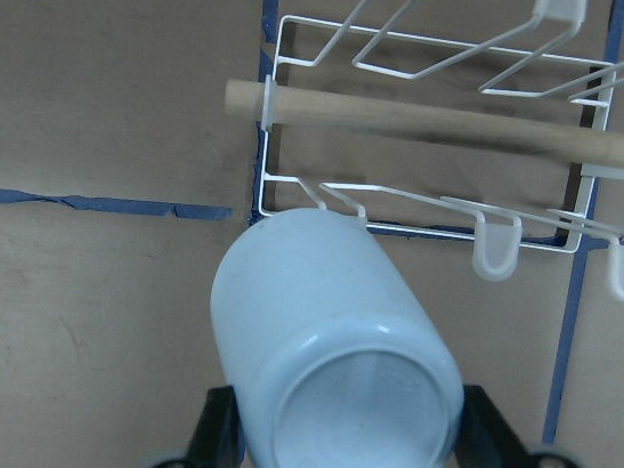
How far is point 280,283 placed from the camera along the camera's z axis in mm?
150

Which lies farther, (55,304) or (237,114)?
(55,304)

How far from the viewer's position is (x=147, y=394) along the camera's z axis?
39.7cm

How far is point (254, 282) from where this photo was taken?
0.521 feet

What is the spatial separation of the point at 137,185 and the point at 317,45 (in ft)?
0.515

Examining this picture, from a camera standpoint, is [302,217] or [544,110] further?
[544,110]

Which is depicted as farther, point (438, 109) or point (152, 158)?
point (152, 158)

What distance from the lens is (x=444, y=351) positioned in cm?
13.7

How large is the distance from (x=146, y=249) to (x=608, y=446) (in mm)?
386

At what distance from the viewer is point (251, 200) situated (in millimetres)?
371

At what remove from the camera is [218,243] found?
0.376 meters

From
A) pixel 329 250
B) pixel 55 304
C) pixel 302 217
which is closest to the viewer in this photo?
pixel 329 250

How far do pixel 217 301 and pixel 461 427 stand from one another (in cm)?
8.3

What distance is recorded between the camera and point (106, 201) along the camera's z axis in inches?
14.47

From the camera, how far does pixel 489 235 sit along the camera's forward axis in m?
0.223

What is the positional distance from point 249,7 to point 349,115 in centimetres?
19.8

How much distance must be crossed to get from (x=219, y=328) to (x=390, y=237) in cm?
23.2

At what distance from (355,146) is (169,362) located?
0.683 feet

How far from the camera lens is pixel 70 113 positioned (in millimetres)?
355

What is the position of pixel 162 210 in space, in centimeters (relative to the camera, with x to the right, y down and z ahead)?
(-10.5, -1.6, 37.0)

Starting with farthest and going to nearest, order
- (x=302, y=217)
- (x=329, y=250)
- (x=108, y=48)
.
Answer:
1. (x=108, y=48)
2. (x=302, y=217)
3. (x=329, y=250)

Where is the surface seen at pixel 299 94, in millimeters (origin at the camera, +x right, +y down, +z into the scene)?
(-5, -50, 188)

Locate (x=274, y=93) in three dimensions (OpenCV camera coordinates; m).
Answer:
(-0.013, -0.050, 0.185)
